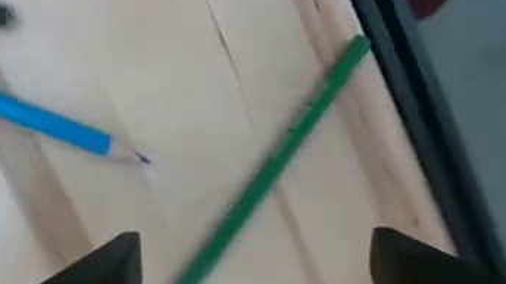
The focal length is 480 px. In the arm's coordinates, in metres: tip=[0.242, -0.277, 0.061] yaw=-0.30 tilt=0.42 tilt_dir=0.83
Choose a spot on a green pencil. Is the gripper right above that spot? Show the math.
Green pencil: at (250, 200)
Where the gripper would land: (206, 225)
Error right in the picture ≈ 0.016 m
Error up in the picture ≈ 0.008 m
Picture right, in the arm's axes = (cos(yaw), sin(yaw)) = (cos(-0.30), sin(-0.30)) = (0.955, -0.296)
Picture up, in the arm's axes = (-sin(yaw), cos(yaw)) = (0.296, 0.955)
Move = error right × picture right + error up × picture up = 0.016 × (0.955, -0.296) + 0.008 × (0.296, 0.955) = (0.018, 0.003) m
New position = tip + move = (0.242, -0.277) + (0.018, 0.003) = (0.260, -0.274) m
Length of the move = √(0.018² + 0.003²) = 0.018 m
Lined up (within 0.02 m)? 0.018 < 0.02, so yes
